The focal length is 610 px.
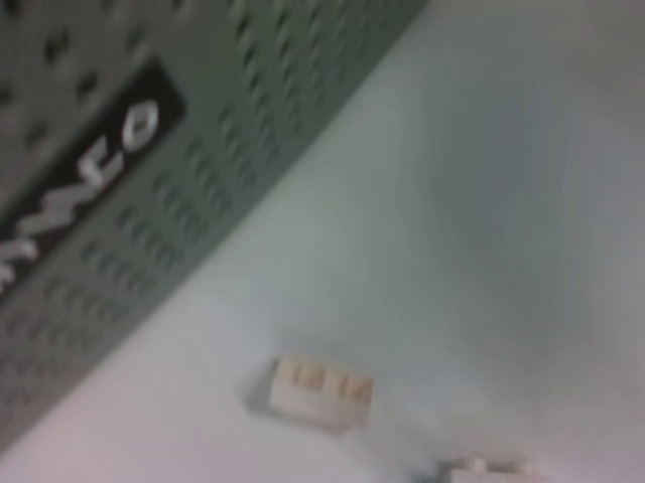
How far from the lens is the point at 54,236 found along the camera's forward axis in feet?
0.383

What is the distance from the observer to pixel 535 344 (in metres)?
0.207

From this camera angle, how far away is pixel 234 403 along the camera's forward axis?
204mm

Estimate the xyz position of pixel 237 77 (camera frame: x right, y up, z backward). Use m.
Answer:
(-0.017, 0.036, -0.130)

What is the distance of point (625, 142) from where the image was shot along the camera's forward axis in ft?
0.721

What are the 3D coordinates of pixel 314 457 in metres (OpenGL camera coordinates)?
(0.000, -0.069, -0.201)

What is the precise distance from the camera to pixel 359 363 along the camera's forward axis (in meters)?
0.206

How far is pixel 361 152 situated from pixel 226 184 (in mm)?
70

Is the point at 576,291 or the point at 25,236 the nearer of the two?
the point at 25,236

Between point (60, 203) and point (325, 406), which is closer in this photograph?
point (60, 203)

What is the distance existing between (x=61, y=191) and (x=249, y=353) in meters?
0.111

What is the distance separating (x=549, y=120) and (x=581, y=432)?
10.8cm

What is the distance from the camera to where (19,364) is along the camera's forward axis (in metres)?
0.146

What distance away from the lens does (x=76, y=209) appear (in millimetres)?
116

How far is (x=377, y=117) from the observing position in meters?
0.222

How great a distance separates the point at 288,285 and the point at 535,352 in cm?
8.6

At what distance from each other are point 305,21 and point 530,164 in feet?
0.371

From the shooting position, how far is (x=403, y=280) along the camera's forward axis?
21.1cm

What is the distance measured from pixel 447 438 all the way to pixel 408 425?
0.043 feet

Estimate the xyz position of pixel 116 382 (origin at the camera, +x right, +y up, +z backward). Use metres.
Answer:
(-0.066, -0.046, -0.206)
